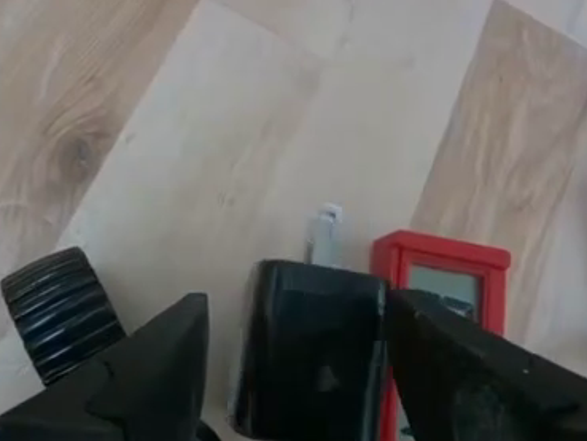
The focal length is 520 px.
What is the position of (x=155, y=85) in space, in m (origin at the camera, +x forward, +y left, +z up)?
(0.146, 0.040, 0.039)

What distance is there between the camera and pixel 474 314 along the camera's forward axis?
141mm

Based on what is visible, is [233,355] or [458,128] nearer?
[233,355]

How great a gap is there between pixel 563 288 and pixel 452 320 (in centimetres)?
9.7

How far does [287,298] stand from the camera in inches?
4.50

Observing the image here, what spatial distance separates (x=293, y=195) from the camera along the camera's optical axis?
0.493 ft

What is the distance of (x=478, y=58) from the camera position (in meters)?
0.179

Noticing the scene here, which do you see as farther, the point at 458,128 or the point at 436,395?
the point at 458,128

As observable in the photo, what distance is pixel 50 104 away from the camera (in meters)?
0.137

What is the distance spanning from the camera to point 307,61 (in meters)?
0.161

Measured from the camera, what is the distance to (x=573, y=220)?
17.5 centimetres

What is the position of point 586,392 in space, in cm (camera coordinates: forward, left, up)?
(6.6, -3.6, -2.1)

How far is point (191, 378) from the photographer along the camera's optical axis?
3.31 inches

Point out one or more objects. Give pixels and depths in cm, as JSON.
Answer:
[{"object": "black ribbed knob", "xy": [64, 308], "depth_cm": 10.3}, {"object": "small black plug block", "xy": [309, 354], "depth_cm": 11.2}]

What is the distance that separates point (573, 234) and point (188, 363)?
0.467ft

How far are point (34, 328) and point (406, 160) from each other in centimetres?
11.5

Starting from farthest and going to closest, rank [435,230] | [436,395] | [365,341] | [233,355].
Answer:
1. [435,230]
2. [233,355]
3. [365,341]
4. [436,395]
